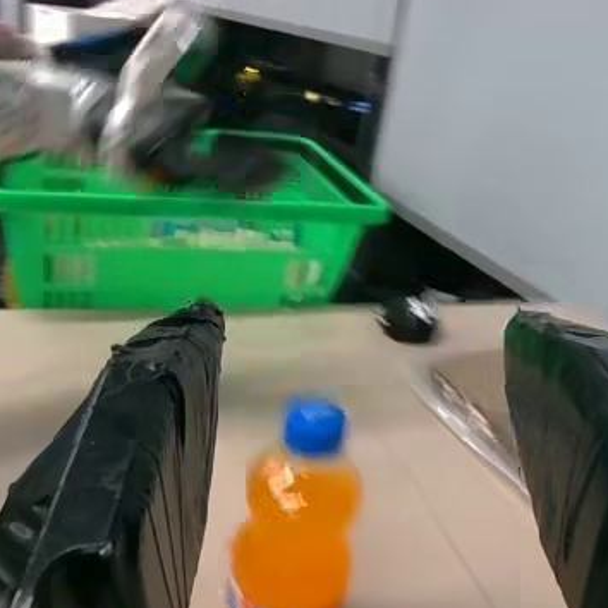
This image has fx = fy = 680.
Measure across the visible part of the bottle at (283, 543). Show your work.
True span: about 5.7 cm
Endpoints: (234, 536), (351, 554)
Span in the image = sqrt((351 - 234)^2 + (554 - 536)^2) = 118 px
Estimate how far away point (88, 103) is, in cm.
44.9
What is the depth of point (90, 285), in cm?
68.2
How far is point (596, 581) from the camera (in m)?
0.071
